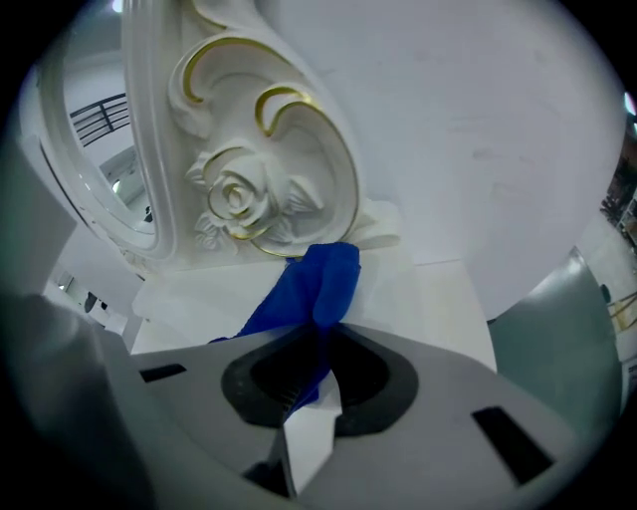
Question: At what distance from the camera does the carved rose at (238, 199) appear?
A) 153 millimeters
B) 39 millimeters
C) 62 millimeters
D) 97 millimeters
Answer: D

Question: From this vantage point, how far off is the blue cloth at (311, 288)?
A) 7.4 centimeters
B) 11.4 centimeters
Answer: B

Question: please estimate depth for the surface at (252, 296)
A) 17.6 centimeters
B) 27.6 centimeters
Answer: A

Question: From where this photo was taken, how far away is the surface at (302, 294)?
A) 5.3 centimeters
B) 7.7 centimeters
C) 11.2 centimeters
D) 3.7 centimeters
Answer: C

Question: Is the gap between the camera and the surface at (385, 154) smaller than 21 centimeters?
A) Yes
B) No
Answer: A

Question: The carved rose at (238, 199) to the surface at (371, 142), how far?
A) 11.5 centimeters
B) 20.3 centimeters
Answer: A

